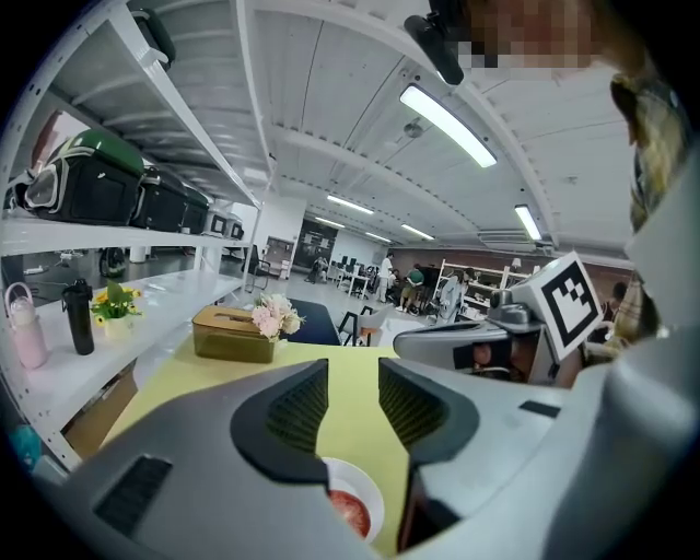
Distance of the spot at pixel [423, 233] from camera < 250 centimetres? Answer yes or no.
no

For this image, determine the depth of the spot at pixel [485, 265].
381.4 centimetres

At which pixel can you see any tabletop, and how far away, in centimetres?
[352, 427], 27.4 centimetres

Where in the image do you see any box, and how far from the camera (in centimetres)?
[234, 334], 33.7 centimetres

